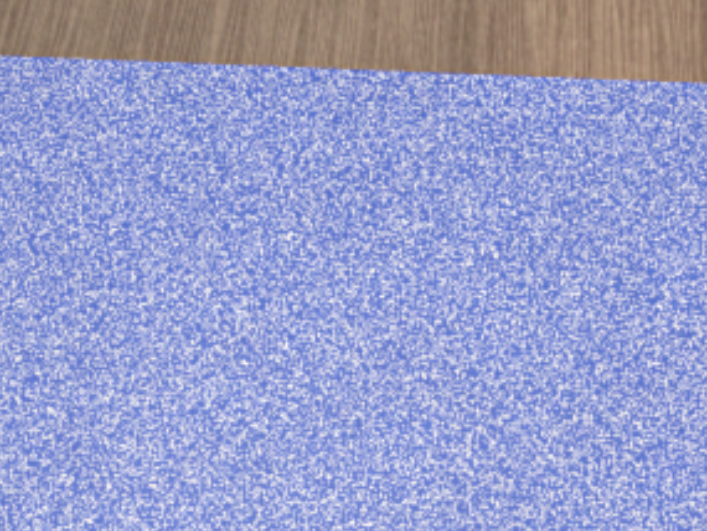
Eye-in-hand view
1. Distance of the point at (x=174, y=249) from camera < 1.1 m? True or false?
True.
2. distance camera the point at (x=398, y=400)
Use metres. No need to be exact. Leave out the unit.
0.49
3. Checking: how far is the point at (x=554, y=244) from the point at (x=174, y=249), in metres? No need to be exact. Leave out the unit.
0.22
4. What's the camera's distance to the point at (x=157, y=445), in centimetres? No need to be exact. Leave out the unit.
50
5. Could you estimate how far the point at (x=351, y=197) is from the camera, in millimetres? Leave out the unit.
546
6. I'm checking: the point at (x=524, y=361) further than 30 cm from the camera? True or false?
True.
